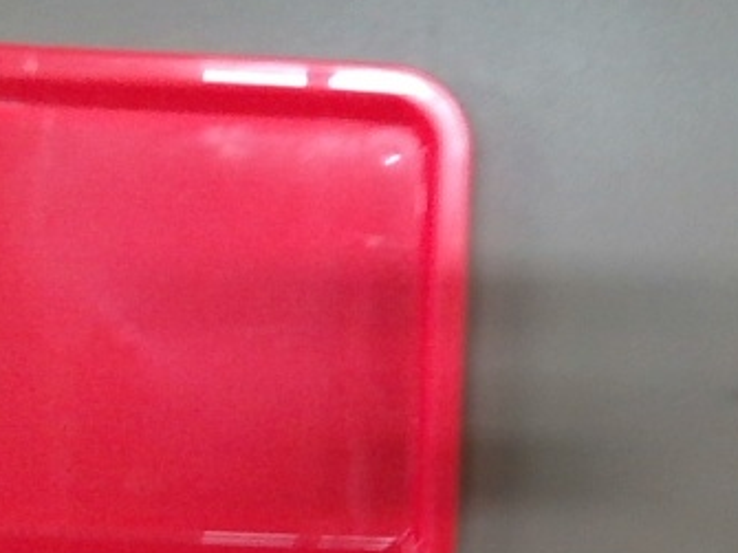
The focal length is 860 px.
Please report the distance between the lens and the red tray @ (x=115, y=311). In millimeters, please. Just the number. Answer: 444
I want to know how far point (x=42, y=459) is from the camera. In millimeters, please. Just the number. Answer: 459
